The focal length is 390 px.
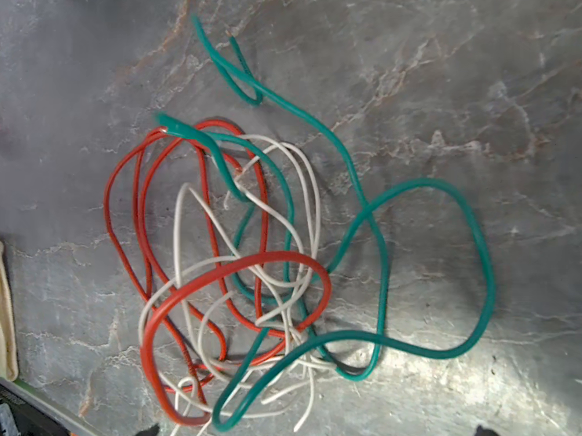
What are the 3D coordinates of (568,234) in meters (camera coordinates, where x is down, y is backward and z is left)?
(0.005, -0.122, -0.091)

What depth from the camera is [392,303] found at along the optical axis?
15.9 centimetres

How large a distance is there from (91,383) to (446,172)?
0.300 metres

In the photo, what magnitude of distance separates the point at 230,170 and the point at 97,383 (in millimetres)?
206

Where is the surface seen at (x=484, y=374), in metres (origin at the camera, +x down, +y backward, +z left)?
(0.054, -0.139, -0.072)

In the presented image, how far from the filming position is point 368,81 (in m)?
0.161

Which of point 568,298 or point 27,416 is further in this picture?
point 27,416

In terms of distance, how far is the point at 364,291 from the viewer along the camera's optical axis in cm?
16.6

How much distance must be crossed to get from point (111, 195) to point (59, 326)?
13.3cm

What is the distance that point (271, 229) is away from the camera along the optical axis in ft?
0.641

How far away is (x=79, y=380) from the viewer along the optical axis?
32.0 cm

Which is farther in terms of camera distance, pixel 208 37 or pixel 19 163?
pixel 19 163

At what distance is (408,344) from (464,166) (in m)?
0.069

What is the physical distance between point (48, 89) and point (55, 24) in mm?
46

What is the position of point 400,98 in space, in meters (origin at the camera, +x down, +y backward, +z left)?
(-0.044, -0.153, -0.044)

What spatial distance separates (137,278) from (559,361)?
0.237 meters

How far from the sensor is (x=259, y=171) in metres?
0.196

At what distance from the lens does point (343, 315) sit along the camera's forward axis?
0.173 meters

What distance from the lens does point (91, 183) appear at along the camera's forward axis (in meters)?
0.292

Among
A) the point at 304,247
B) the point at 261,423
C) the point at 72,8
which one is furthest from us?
the point at 72,8

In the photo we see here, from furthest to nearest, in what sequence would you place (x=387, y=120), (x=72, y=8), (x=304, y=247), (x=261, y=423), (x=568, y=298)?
(x=72, y=8) → (x=261, y=423) → (x=304, y=247) → (x=387, y=120) → (x=568, y=298)

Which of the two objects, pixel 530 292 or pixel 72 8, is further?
pixel 72 8

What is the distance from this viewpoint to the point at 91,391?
30.9 centimetres
